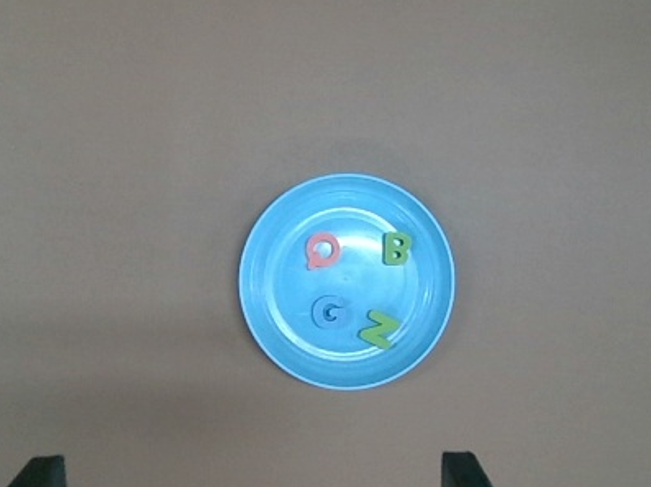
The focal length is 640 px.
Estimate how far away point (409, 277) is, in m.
0.603
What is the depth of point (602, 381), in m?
0.610
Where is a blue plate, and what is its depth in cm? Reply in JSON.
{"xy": [348, 273], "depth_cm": 60.4}
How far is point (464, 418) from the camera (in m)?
0.607
